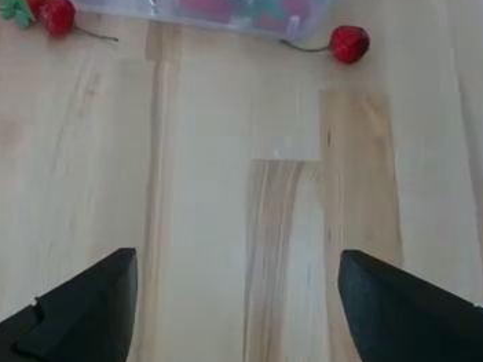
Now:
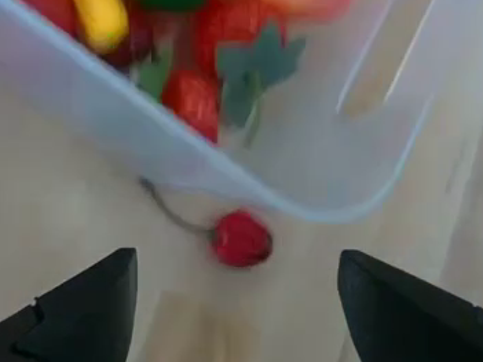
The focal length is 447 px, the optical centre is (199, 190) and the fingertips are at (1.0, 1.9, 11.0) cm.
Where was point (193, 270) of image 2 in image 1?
[328, 74]
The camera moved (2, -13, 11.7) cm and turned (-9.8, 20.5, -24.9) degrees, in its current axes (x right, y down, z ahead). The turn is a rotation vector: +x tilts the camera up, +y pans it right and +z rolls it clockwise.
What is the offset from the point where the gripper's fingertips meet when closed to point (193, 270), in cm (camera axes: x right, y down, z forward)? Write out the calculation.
In image 1: (328, 74)
Lens distortion: small
With the camera's turn undone = (328, 74) rotated by (9.8, -20.5, 24.9) degrees = (224, 31)
Disparity in y = 31 − 270 = -239 px
Pixels from centre = 31 − 190 = -159 px
Depth = (focal length × move down − pixels from centre × move ahead) / disparity = (447 × (-13) − (-159) × 11.7) / (-239) = (-5811 − (-1860.3)) / (-239) = -3950.7 / (-239) = 16.5 cm
Right of the camera = (x − centre x) × depth / focal length = (193 − 199) × 16.5 / 447 = -0.2 cm
Down from the camera = (y − centre y) × depth / focal length = (270 − 190) × 16.5 / 447 = 3.0 cm
From the fingertips = (right, down, depth) − fingertips = (-0.2, 3.0, 16.5) − (1.0, 1.9, 11.0) = (-1.2, 1.1, 5.5) cm
Between the fingers? no
